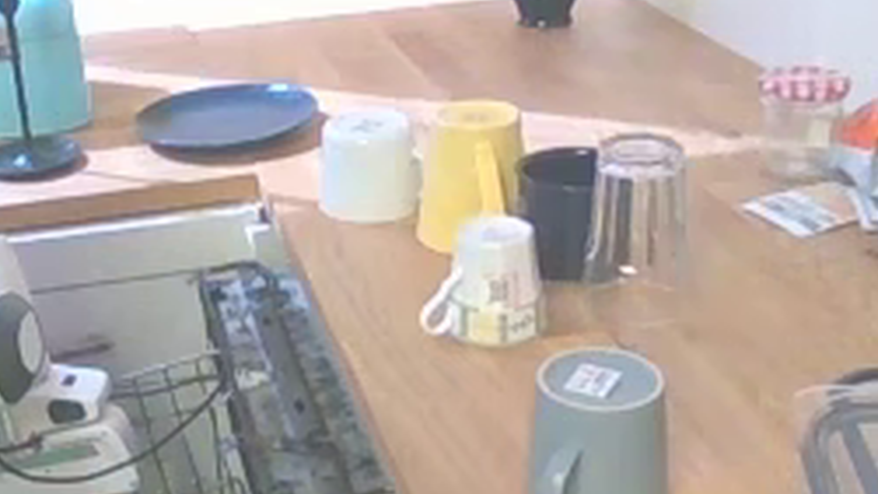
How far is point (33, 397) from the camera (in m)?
1.166
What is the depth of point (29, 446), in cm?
120.1
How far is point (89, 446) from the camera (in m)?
1.194
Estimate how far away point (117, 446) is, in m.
1.191
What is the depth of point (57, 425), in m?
1.180
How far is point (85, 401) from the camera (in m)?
1.170
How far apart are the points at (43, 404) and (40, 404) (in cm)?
0.3
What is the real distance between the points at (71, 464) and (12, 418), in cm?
7.2
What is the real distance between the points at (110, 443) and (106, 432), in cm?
1.0
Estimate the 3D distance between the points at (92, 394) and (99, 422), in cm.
2.5
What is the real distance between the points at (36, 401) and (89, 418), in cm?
4.8
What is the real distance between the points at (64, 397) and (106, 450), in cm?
6.1
